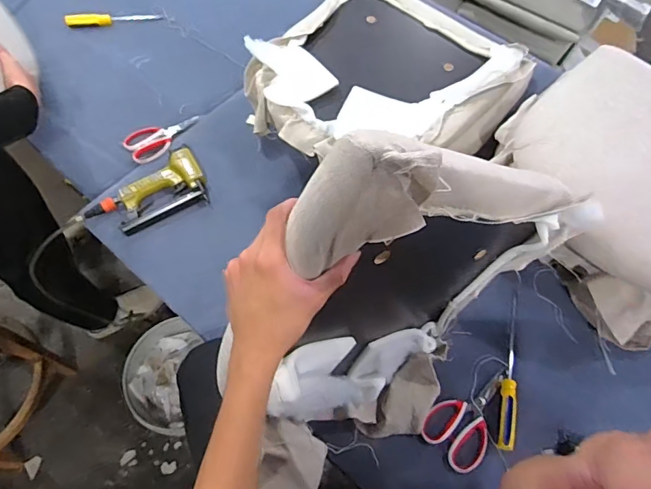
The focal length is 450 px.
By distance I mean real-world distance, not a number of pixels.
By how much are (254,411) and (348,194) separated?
209mm

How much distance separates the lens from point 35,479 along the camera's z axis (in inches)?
54.92

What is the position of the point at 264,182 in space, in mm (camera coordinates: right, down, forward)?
(-133, -136, 986)

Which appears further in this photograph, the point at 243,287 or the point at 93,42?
the point at 93,42

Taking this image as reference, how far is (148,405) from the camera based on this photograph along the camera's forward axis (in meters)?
1.241

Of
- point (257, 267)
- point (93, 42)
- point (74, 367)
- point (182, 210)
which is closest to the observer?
point (257, 267)

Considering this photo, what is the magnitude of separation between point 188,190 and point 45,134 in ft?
1.226

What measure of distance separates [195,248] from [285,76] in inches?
15.55

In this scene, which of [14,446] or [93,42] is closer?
[93,42]

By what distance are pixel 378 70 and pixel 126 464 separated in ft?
4.427

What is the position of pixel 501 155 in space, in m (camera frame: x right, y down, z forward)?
(0.329, -0.167, 0.838)

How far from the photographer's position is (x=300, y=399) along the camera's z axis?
54.8cm

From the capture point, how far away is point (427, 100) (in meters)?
0.900

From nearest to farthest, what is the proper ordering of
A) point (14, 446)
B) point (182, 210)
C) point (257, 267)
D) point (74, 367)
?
point (257, 267), point (182, 210), point (14, 446), point (74, 367)

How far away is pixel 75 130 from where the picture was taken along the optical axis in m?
1.044

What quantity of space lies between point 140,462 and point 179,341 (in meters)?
0.441

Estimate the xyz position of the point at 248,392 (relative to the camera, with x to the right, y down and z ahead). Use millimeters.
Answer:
(-68, 130, 400)

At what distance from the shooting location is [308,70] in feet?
3.037

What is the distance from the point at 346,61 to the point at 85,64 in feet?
2.189

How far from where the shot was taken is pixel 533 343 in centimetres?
80.7

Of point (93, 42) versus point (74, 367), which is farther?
point (74, 367)

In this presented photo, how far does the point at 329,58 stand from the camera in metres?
0.964

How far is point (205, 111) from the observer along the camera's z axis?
3.507ft
